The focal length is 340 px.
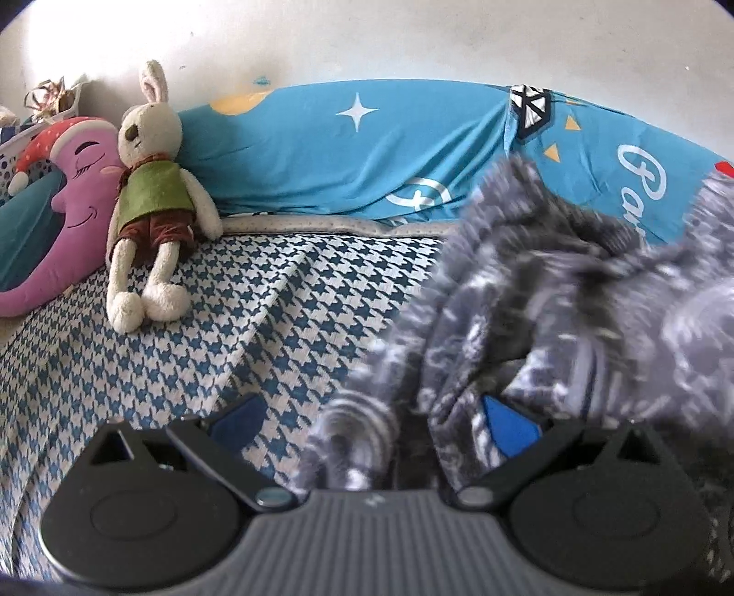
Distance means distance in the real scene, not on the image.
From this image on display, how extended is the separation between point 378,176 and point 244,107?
0.219 m

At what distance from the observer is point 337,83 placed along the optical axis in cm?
35.9

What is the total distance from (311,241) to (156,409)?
0.239 meters

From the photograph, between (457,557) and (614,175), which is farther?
(614,175)

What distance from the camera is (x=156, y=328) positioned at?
0.959ft

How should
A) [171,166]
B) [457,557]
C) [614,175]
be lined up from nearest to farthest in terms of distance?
1. [457,557]
2. [614,175]
3. [171,166]

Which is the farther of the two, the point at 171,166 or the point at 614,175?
the point at 171,166

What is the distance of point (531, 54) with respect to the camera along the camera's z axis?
31.6 cm

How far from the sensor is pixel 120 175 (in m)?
0.362

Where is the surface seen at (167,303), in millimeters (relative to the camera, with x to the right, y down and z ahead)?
(-197, -10, 281)

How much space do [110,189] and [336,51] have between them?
1.223 ft

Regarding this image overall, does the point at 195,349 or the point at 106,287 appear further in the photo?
the point at 106,287

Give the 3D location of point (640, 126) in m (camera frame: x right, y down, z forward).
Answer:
(0.332, -0.235, 0.281)

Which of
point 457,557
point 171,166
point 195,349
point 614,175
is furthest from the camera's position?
point 171,166

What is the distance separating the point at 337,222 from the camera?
1.285 ft

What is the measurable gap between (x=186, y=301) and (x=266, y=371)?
12.3 centimetres

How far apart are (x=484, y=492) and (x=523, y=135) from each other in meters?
0.379

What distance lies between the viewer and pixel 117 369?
0.257 metres

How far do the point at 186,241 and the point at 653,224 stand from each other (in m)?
0.566

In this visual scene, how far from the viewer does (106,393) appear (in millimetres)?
235

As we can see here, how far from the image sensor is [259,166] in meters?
0.402

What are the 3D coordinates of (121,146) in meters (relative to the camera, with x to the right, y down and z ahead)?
(-0.347, -0.231, 0.330)

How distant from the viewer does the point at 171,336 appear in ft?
0.932
